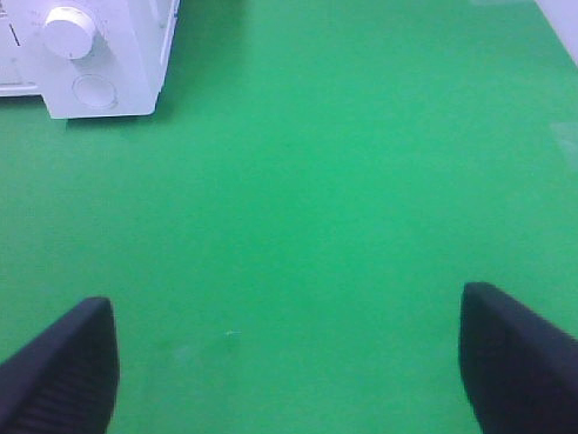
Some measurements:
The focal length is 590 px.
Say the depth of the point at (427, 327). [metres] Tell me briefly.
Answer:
It's about 0.394 meters away.
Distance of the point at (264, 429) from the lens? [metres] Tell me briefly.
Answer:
That's 0.355 meters.
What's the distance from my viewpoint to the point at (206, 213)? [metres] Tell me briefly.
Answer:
About 0.458 meters.
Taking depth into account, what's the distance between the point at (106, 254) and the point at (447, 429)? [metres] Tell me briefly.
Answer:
I'd say 0.259 meters.
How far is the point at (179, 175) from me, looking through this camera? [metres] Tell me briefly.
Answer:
The depth is 0.484 meters.
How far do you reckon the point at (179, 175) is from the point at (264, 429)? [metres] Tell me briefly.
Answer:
About 0.218 meters.
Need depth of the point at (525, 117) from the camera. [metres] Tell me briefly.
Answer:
The depth is 0.521 meters.
